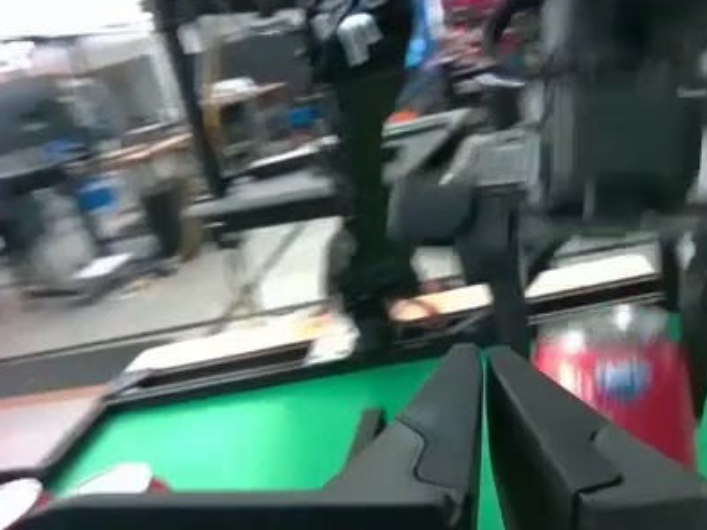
Prompt: I want to know how far the surface at (100, 334) is from the camera. No need to be exact.
Response: 365cm.

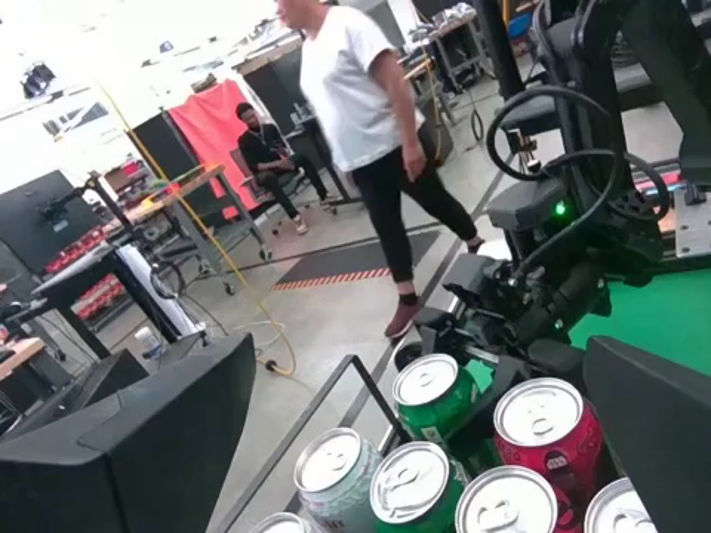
Prompt: I want to know how far the surface at (228, 145) is from the camera. No need to be exact.
Response: 521cm.

